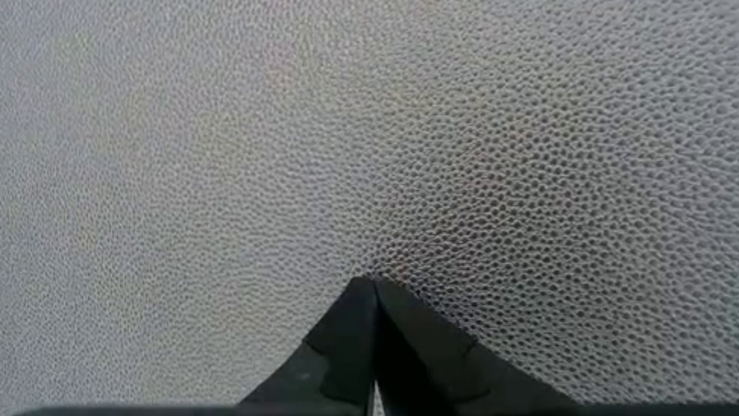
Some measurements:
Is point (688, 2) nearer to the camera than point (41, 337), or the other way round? Point (688, 2).
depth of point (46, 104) 12.8 cm.
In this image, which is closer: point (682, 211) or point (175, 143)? Point (682, 211).
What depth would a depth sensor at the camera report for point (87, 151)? 12.5 cm.
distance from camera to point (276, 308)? 11.3 cm.
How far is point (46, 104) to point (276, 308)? 8.5 cm.
